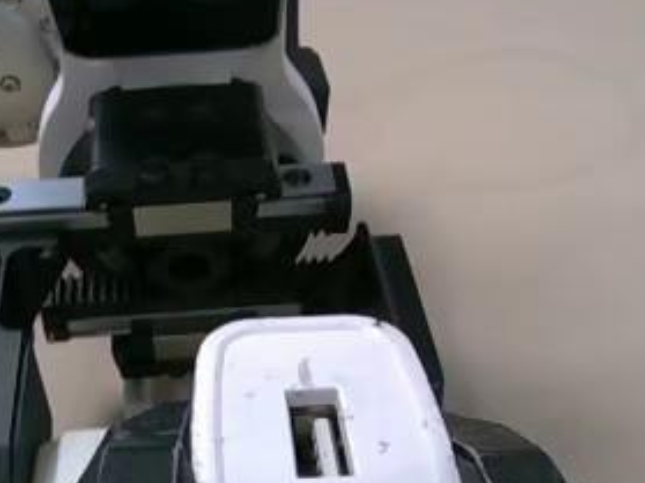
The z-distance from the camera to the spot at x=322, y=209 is 6.5 inches.
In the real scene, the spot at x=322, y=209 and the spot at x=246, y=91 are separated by 1.0 inches, point to point.
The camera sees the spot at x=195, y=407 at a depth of 3.2 inches.
